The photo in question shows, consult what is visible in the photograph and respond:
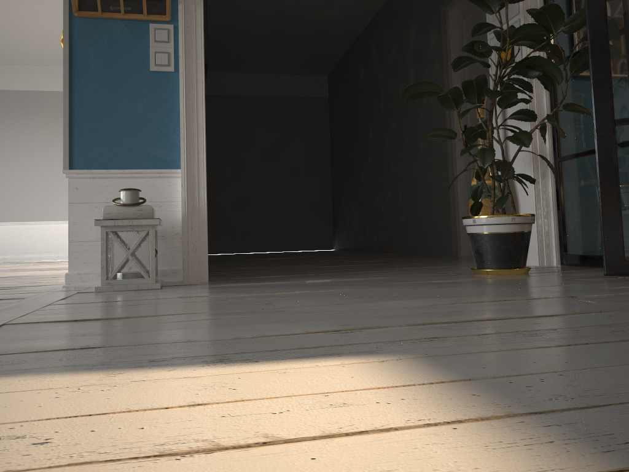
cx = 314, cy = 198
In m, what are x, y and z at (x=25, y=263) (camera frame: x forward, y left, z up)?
(6.98, 3.71, -0.84)

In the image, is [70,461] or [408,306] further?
[408,306]

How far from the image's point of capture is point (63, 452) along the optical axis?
558mm

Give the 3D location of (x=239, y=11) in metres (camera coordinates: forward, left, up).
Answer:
(6.63, 0.92, 2.29)

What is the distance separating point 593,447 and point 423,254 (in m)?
5.08

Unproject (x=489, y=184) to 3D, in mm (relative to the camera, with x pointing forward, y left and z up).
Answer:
(3376, -1090, 92)

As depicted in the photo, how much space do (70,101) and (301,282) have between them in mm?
1508

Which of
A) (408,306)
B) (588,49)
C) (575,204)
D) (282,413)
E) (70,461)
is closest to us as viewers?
(70,461)

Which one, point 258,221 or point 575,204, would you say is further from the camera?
point 258,221

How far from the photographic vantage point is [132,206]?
253 cm

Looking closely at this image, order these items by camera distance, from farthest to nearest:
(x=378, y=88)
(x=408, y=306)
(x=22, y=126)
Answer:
(x=22, y=126), (x=378, y=88), (x=408, y=306)

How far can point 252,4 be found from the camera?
6.46 metres

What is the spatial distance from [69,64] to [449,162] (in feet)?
10.8

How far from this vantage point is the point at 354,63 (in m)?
7.79

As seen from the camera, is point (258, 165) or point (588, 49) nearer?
point (588, 49)

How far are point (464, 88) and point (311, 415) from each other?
2.47 m

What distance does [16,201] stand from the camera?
8223mm

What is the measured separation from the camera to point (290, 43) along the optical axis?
7.77m

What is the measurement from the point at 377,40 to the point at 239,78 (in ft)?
10.0

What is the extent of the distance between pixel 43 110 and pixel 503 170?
7.79m

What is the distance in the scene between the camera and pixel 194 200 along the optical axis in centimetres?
286

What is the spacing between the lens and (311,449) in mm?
548

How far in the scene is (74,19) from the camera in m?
2.84
